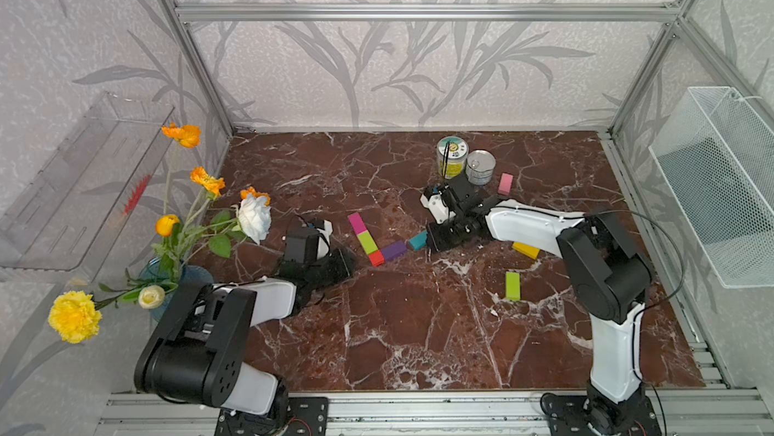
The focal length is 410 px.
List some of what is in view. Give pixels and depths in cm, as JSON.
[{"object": "lime green long block", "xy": [370, 246], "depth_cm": 97.3}, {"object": "magenta long block", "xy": [358, 224], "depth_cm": 100.6}, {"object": "purple long block", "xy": [399, 248], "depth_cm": 97.5}, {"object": "silver tin can", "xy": [480, 165], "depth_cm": 107.5}, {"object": "flower bouquet in glass vase", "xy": [75, 316], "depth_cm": 59.3}]
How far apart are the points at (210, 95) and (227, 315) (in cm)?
81.8
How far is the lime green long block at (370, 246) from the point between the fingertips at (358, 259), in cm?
4.8
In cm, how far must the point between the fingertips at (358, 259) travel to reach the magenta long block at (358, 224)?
9.8
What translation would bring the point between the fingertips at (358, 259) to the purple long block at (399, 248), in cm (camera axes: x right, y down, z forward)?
9.6, -1.9, 3.2
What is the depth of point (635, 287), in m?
0.54
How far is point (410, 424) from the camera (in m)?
0.75
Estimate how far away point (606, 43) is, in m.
1.06
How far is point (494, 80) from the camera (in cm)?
114.7
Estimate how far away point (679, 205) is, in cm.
81.7
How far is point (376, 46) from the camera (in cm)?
105.7
